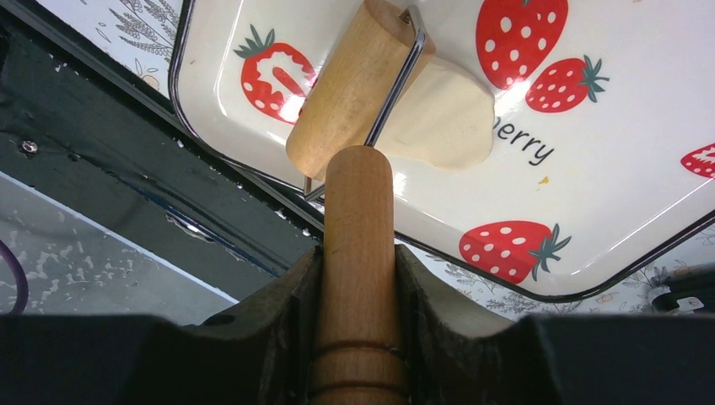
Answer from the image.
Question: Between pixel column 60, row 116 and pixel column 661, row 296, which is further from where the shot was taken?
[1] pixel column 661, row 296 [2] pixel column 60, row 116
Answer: 1

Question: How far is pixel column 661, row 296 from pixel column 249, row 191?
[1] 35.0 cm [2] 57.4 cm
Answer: 1

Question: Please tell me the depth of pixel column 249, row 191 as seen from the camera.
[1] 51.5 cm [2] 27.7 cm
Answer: 2

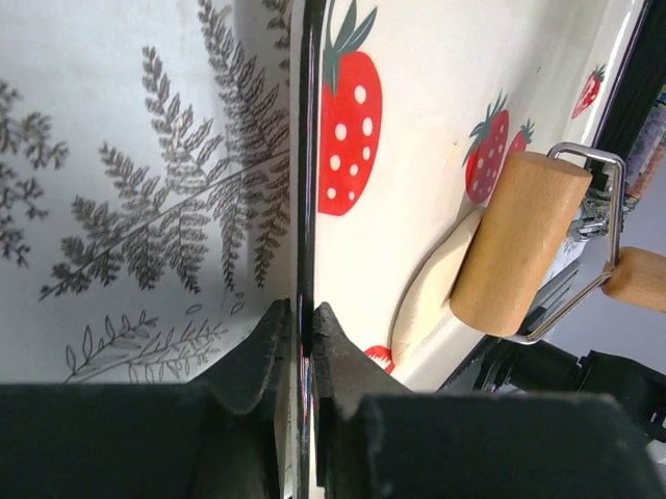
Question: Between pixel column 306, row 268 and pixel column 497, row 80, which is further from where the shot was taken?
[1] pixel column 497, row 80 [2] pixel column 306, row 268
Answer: 1

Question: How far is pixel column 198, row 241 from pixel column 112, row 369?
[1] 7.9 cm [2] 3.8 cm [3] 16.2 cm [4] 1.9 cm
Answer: 2

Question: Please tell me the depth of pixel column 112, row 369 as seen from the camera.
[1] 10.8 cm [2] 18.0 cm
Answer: 1

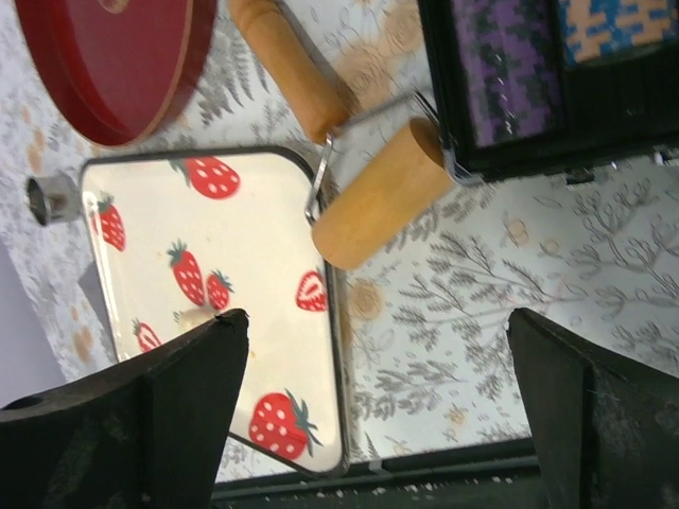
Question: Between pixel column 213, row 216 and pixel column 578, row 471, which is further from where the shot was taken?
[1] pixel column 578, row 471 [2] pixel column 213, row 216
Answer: 2

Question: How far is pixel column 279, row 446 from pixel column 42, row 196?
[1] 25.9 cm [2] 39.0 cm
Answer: 2

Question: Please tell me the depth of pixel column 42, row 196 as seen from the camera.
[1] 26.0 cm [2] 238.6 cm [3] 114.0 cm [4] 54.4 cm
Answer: 4

